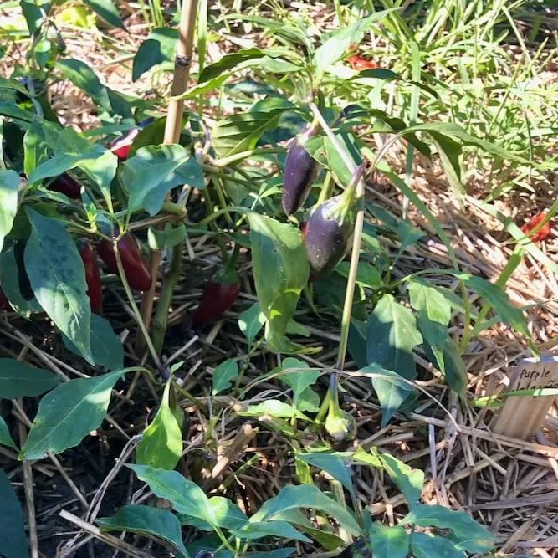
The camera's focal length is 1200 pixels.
- What's the distance from my viewpoint to the ripening purple pepper at [299, 172]?
(A) 65.8 cm
(B) 15.1 cm
(C) 137.5 cm
(D) 31.5 cm
- (A)
- Distance of the red chili pepper at [92, 276] from the lens?
(A) 40.6 cm
(B) 72.4 cm
(C) 129.2 cm
- (B)
- quick q: the spot at pixel [432, 422] under 170 cm from the cam?
(A) No
(B) Yes
- (B)
- What's the distance to the spot at pixel [46, 270] from the camera position?
(A) 31.7 cm
(B) 8.0 cm
(C) 63.1 cm
(D) 15.9 cm
- (C)
- So how far is the red chili pepper at [92, 276] from the ripening purple pepper at [299, 172]?
(A) 14.5 cm
(B) 4.6 cm
(C) 8.1 cm
- (A)
- Let me know the depth of the spot at pixel [480, 424].
(A) 80.0 cm
(B) 39.8 cm
(C) 9.8 cm
(D) 19.8 cm
- (A)
- Give the depth of the spot at pixel [390, 323] relative to the camera.
(A) 523.4 cm
(B) 73.7 cm
(C) 141.6 cm
(D) 272.2 cm
- (B)
